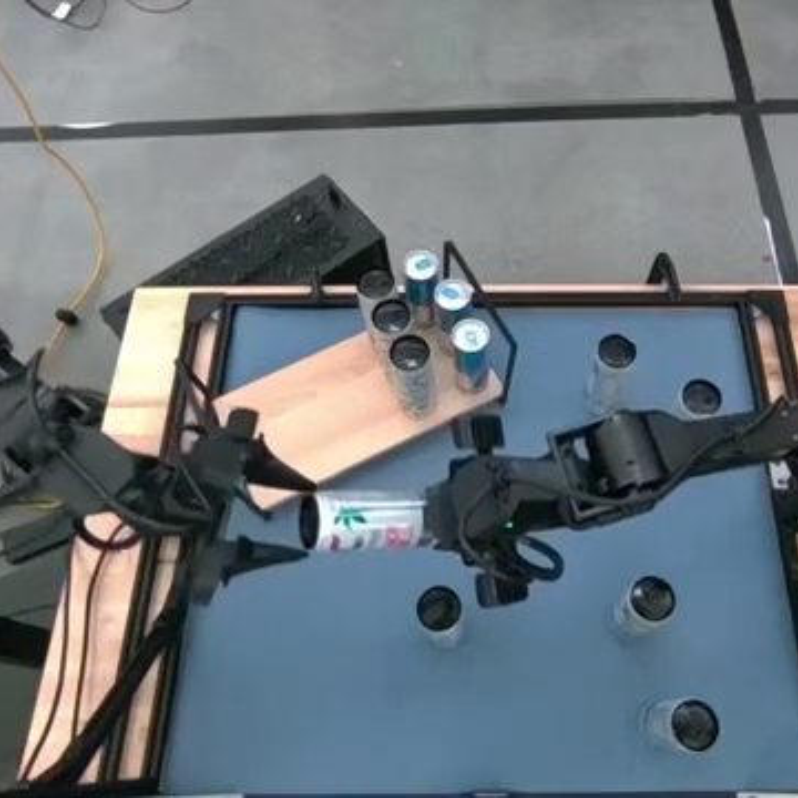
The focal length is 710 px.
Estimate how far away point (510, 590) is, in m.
0.65
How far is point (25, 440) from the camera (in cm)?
58.1
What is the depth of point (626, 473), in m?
0.54
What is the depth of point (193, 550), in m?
0.59
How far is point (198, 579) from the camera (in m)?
0.57
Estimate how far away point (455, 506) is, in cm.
60.7
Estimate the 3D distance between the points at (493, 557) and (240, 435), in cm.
26.3
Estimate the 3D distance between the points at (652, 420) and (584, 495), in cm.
8.2
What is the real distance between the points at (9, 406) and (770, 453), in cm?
64.9
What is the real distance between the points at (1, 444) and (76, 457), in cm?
10.2
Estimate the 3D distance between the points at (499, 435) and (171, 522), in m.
0.31
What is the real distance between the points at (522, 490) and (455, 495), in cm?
9.9
